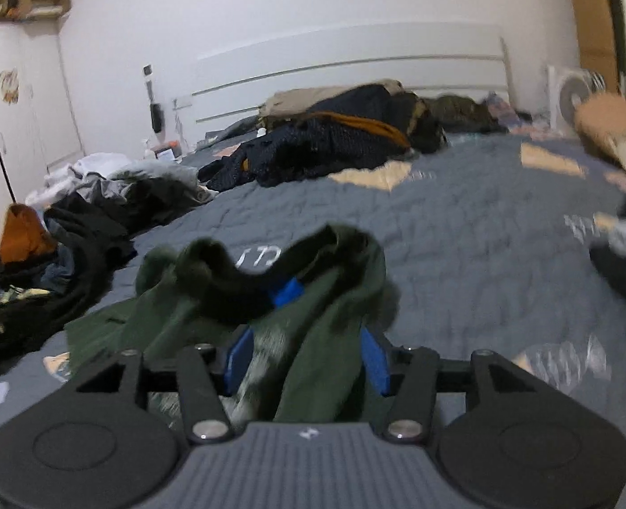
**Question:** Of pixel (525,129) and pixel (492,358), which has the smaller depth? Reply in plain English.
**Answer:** It looks like pixel (492,358) is nearer.

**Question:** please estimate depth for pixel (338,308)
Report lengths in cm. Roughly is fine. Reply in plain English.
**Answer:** Somewhere near 31 cm.

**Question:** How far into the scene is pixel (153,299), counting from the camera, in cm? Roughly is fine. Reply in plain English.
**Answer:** About 35 cm.

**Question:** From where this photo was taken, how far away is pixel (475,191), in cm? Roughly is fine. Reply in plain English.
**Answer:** Pixel (475,191) sits about 60 cm away.

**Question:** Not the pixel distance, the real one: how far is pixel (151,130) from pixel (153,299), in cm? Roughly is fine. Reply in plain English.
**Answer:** They're about 194 cm apart.

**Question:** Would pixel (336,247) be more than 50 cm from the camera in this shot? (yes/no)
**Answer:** no

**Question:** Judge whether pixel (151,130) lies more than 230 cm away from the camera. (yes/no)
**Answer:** no

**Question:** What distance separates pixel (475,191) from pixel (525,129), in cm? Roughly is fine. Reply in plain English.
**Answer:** roughly 81 cm

